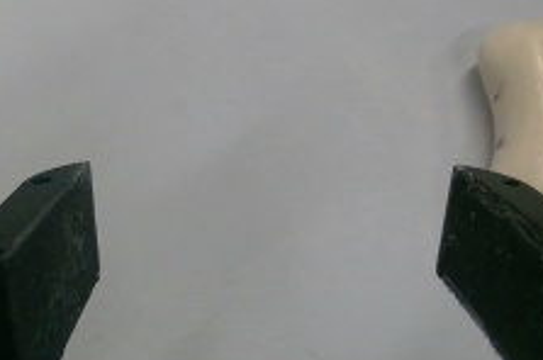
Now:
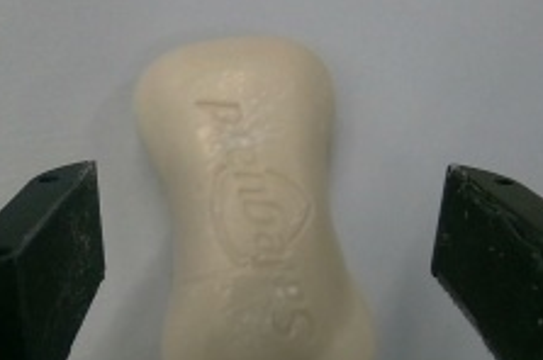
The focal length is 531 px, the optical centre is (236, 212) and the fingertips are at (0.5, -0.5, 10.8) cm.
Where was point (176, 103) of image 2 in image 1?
[527, 40]
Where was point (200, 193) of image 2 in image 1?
[541, 88]
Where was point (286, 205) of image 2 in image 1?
out of view
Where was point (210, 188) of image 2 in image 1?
out of view
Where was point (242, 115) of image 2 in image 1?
out of view
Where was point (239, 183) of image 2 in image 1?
out of view
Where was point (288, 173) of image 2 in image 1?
out of view
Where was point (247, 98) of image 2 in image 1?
out of view
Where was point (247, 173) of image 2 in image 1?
out of view
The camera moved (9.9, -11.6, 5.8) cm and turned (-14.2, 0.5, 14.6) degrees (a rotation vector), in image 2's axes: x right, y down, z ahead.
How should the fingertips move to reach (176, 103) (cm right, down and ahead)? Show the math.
Match in image 1: (527, 40)
Lens distortion: small
Corrected for the turn = (527, 40) rotated by (14.2, -0.5, -14.6) degrees = (484, -201)
Shift in x = 484 - 176 = 308 px
Pixels from centre = 484 - 236 = 248 px
Depth = (focal length · move right - pixels from centre · move ahead) / shift = (531 · 9.9 - 248 · 5.8) / 308 = (5256.9 - 1438.4) / 308 = 3818.5 / 308 = 12.4 cm
Right of the camera = (x - centre x) · depth / focal length = (176 - 236) · 12.4 / 531 = -1.4 cm
Down from the camera = (y - centre y) · depth / focal length = (103 - 212) · 12.4 / 531 = -2.5 cm
Offset = (right, down, depth) - fingertips = (-1.4, -2.5, 12.4) - (0.5, -0.5, 10.8) = (-1.9, -2.0, 1.6) cm
If I closed now, would that point be between the fingertips? no
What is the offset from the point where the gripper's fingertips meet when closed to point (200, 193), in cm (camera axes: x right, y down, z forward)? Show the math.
Match in image 1: (541, 88)
Lens distortion: small
Corrected for the turn = (541, 88) rotated by (14.2, -0.5, -14.6) degrees = (506, -145)
Shift in y = -145 - 193 = -338 px
Pixels from centre = -145 - 212 = -357 px
Depth = (focal length · move down - pixels from centre · move ahead) / shift = (531 · (-11.6) - (-357) · 5.8) / (-338) = (-6159.6 - (-2070.6)) / (-338) = -4089 / (-338) = 12.1 cm
Right of the camera = (x - centre x) · depth / focal length = (200 - 236) · 12.1 / 531 = -0.8 cm
Down from the camera = (y - centre y) · depth / focal length = (193 - 212) · 12.1 / 531 = -0.4 cm
Offset = (right, down, depth) - fingertips = (-0.8, -0.4, 12.1) - (0.5, -0.5, 10.8) = (-1.3, 0.1, 1.3) cm
If I closed now, would that point be between the fingertips? maybe
